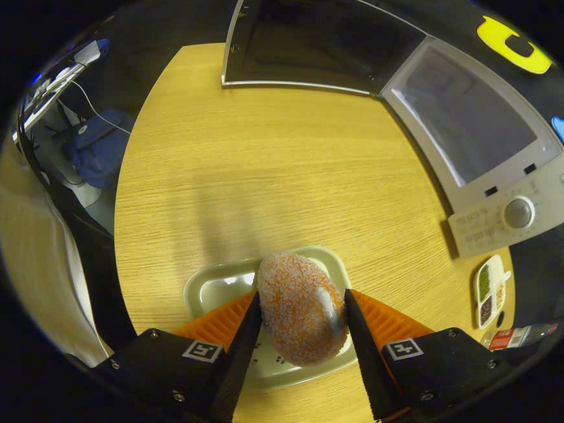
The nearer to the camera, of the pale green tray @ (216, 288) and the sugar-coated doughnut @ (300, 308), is the sugar-coated doughnut.
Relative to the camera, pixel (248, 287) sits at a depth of 18 cm.
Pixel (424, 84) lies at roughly 27 cm from the camera.
